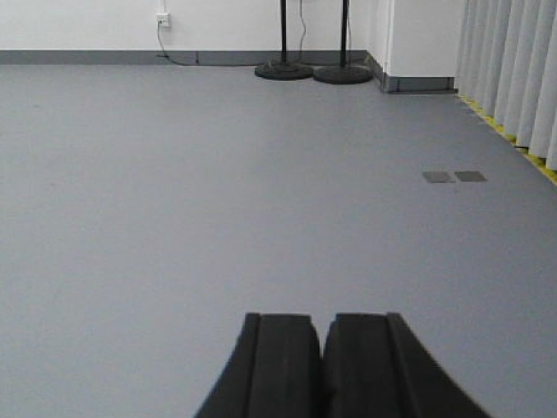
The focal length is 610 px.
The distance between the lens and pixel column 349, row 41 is 4.2 meters.
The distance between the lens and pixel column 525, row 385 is 1.4 meters.
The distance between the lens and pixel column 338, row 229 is 2.1 meters.
